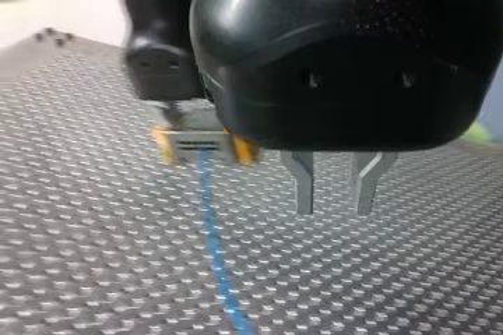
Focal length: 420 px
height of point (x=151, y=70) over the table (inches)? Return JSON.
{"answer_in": 7.1}

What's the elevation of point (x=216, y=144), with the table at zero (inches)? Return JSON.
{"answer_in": 5.4}

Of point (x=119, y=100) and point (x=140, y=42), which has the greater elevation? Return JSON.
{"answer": "point (x=140, y=42)"}

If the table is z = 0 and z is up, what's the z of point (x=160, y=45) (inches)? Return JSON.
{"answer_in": 7.8}

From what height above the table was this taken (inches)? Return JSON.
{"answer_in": 11.6}

